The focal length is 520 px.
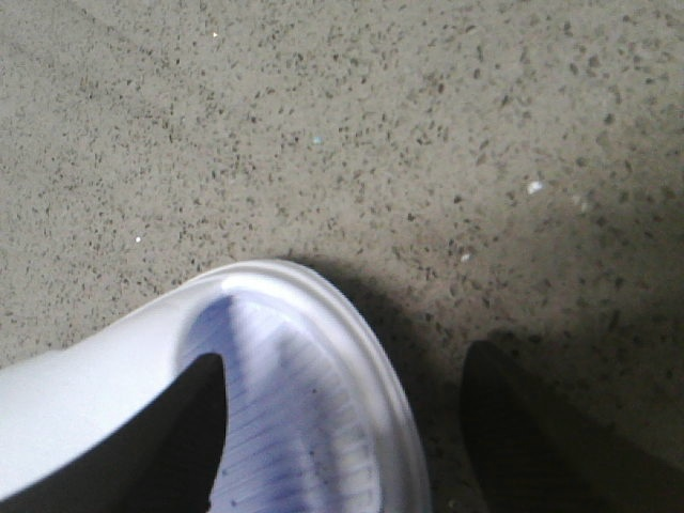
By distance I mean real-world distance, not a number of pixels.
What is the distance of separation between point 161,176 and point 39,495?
15.9 cm

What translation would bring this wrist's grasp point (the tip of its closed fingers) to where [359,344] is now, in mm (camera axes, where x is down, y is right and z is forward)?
(-10, 2, -1)

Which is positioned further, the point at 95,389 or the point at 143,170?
the point at 143,170

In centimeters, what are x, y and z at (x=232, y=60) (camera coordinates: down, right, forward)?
(-7.2, -4.4, 20.4)

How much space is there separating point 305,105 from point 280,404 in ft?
0.324

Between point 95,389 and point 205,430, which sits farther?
point 95,389

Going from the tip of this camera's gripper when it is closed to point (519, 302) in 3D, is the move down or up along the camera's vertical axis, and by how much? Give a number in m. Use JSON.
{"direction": "up", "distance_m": 0.018}

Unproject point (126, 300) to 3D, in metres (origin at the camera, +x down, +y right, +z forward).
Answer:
(0.022, -0.086, 0.205)

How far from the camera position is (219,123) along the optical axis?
0.200 meters

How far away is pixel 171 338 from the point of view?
13.4 centimetres

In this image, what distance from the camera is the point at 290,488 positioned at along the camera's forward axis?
129 millimetres

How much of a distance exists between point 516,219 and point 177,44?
0.549ft

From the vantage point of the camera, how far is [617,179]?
0.400 feet

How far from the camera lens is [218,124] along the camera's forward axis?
199mm

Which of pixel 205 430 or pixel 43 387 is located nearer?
pixel 205 430

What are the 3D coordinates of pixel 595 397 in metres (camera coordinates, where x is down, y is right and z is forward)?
(0.033, 0.054, 0.114)

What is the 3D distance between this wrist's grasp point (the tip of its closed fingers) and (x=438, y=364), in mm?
28

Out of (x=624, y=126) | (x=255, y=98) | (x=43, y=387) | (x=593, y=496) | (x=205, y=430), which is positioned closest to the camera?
(x=593, y=496)

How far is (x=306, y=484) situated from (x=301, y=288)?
1.86 inches

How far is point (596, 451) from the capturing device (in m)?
0.073

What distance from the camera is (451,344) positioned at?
133 mm

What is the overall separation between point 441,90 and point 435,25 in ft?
0.073

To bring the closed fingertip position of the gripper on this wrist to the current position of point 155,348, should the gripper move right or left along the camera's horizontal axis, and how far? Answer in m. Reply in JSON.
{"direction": "left", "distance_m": 0.049}

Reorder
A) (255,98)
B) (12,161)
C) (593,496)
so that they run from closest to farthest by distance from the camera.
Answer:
(593,496) → (255,98) → (12,161)

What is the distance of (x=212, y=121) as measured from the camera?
20.2 centimetres

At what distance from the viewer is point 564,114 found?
0.132 meters

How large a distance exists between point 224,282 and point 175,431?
0.209 ft
